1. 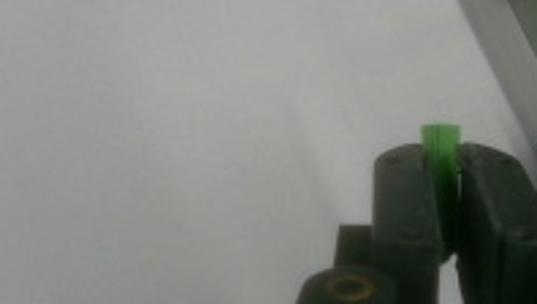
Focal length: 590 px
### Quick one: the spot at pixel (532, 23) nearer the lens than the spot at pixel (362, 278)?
no

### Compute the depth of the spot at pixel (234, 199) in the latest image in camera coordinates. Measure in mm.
about 173 mm

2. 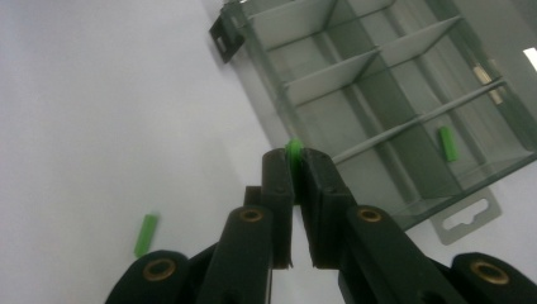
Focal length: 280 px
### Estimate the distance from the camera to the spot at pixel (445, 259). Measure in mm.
about 179 mm

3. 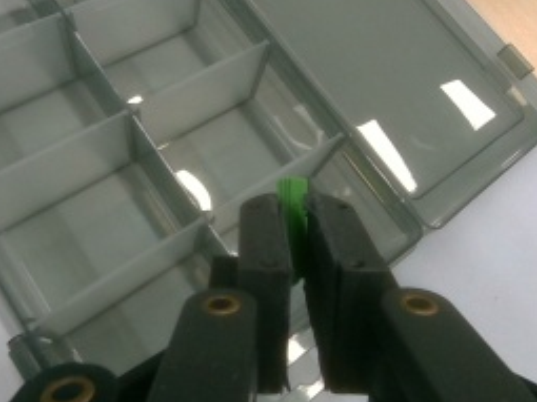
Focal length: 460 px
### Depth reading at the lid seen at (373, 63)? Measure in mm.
about 243 mm

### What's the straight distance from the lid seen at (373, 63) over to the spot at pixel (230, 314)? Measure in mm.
about 208 mm

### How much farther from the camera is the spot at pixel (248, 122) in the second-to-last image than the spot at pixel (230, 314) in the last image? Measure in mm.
125 mm

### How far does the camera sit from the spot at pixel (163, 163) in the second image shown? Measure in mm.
about 179 mm

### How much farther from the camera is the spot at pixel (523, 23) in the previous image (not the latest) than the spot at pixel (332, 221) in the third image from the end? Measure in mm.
58 mm

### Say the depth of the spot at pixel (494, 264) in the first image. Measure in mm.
about 69 mm

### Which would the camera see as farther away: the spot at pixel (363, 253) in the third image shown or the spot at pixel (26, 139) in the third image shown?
the spot at pixel (26, 139) in the third image shown

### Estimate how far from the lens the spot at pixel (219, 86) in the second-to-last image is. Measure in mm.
about 195 mm

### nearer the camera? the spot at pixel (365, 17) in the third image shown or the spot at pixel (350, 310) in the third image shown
the spot at pixel (350, 310) in the third image shown

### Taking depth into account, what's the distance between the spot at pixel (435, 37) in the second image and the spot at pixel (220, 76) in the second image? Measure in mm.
about 150 mm

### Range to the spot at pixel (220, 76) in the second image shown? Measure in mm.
about 197 mm

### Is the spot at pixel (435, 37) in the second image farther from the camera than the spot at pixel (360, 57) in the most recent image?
no

